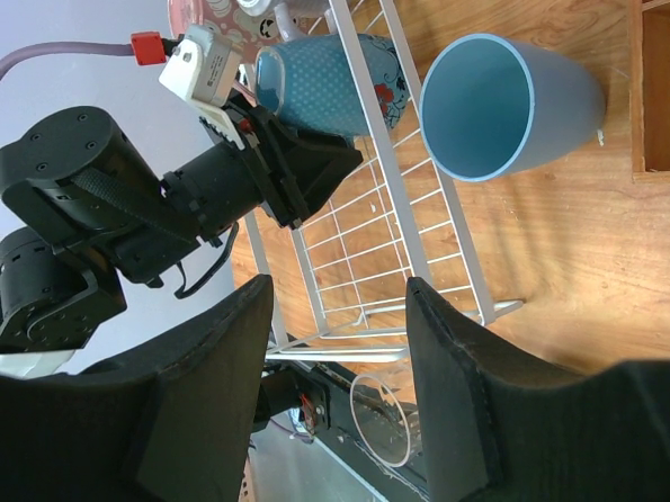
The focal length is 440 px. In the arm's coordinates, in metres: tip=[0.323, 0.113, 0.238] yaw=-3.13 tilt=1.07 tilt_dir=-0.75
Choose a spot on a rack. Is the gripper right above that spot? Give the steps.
Rack: at (358, 251)
Where the gripper would land: (625, 213)
Error right in the picture ~ -0.290 m
Error up in the picture ~ -0.090 m
Picture right, in the arm's axes = (cos(yaw), sin(yaw)) = (cos(-3.13), sin(-3.13)) = (-1.000, -0.012)
Picture up, in the arm's axes = (-sin(yaw), cos(yaw)) = (0.012, -1.000)
Move = error right * picture right + error up * picture up = -0.290 * (-1.000, -0.012) + (-0.090) * (0.012, -1.000) = (0.289, 0.093) m
Target = tip + move = (0.323, 0.113) + (0.289, 0.093) = (0.612, 0.206) m
Distance to move = sqrt(0.289**2 + 0.093**2) = 0.304 m
Lined up (within 0.02 m)? 0.304 >= 0.02, so no
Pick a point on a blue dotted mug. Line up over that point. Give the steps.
Blue dotted mug: at (304, 82)
Where the gripper would land: (625, 213)
Error right in the picture ~ -0.177 m
Error up in the picture ~ 0.087 m
Picture right, in the arm's axes = (cos(yaw), sin(yaw)) = (cos(-3.13), sin(-3.13)) = (-1.000, -0.012)
Picture up, in the arm's axes = (-sin(yaw), cos(yaw)) = (0.012, -1.000)
Move = error right * picture right + error up * picture up = -0.177 * (-1.000, -0.012) + 0.087 * (0.012, -1.000) = (0.178, -0.085) m
Target = tip + move = (0.323, 0.113) + (0.178, -0.085) = (0.501, 0.028) m
Distance to move = sqrt(0.178**2 + (-0.085)**2) = 0.197 m
Lined up before the move (within 0.02 m)? 0.197 >= 0.02, so no
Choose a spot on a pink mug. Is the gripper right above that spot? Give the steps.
Pink mug: at (201, 0)
Where the gripper would land: (625, 213)
Error right in the picture ~ -0.302 m
Error up in the picture ~ 0.166 m
Picture right, in the arm's axes = (cos(yaw), sin(yaw)) = (cos(-3.13), sin(-3.13)) = (-1.000, -0.012)
Picture up, in the arm's axes = (-sin(yaw), cos(yaw)) = (0.012, -1.000)
Move = error right * picture right + error up * picture up = -0.302 * (-1.000, -0.012) + 0.166 * (0.012, -1.000) = (0.304, -0.162) m
Target = tip + move = (0.323, 0.113) + (0.304, -0.162) = (0.627, -0.049) m
Distance to move = sqrt(0.304**2 + (-0.162)**2) = 0.344 m
Lined up (within 0.02 m)? 0.344 >= 0.02, so no
